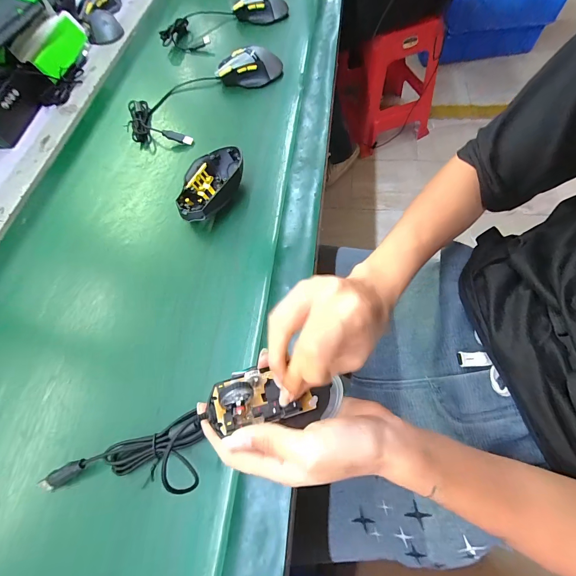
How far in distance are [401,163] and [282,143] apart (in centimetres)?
112.3

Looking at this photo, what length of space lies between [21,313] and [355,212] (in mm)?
1100

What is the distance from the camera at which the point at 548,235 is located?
0.302m

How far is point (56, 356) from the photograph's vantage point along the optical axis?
36.5 centimetres

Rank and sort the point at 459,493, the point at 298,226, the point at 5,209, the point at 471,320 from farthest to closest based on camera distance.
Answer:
the point at 5,209 → the point at 298,226 → the point at 471,320 → the point at 459,493

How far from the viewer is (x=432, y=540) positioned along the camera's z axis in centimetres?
33.6

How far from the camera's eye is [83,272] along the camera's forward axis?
404 millimetres

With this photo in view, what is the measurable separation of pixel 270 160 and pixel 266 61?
0.670 ft

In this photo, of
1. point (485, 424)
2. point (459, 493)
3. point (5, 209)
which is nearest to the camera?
point (459, 493)

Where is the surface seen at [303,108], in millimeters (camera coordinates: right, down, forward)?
(27, -296, 472)

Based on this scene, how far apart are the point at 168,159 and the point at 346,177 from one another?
0.950 metres

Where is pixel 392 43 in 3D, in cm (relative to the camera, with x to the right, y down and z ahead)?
(38.0, -88.0, 99.9)

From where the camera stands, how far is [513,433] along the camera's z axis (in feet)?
0.937

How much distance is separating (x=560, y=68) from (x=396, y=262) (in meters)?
0.209

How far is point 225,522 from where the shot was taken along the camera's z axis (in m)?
0.276

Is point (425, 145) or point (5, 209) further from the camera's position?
point (425, 145)

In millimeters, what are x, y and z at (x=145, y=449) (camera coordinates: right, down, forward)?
(-130, 148, 297)

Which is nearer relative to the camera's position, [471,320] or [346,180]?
[471,320]

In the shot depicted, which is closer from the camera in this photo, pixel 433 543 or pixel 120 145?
pixel 433 543

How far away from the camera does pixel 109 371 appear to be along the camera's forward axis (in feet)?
1.148

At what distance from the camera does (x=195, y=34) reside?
633 mm

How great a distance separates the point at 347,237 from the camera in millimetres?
1214

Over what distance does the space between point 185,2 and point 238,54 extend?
53.9cm
